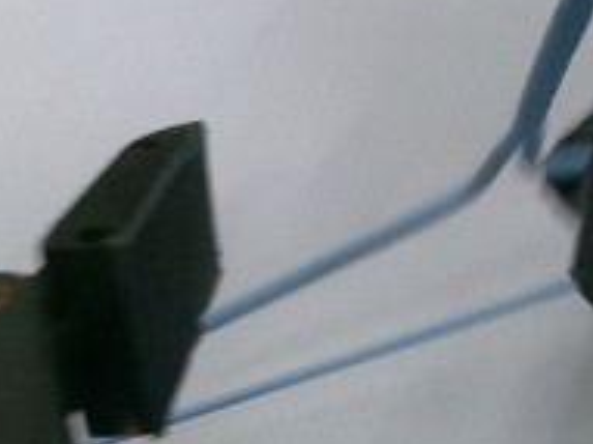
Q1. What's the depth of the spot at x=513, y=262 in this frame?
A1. 0.289 m

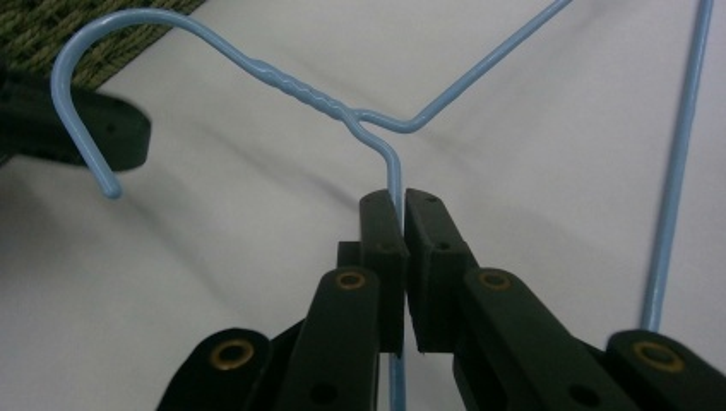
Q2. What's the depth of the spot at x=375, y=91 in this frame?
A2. 0.180 m

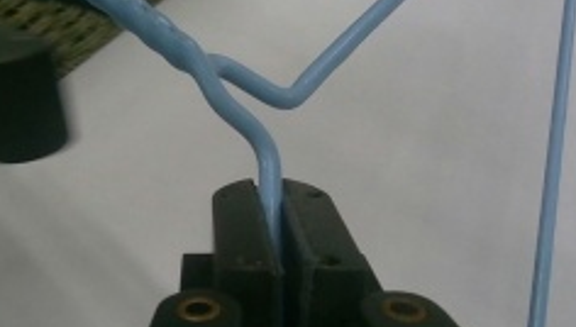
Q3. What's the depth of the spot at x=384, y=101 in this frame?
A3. 0.251 m

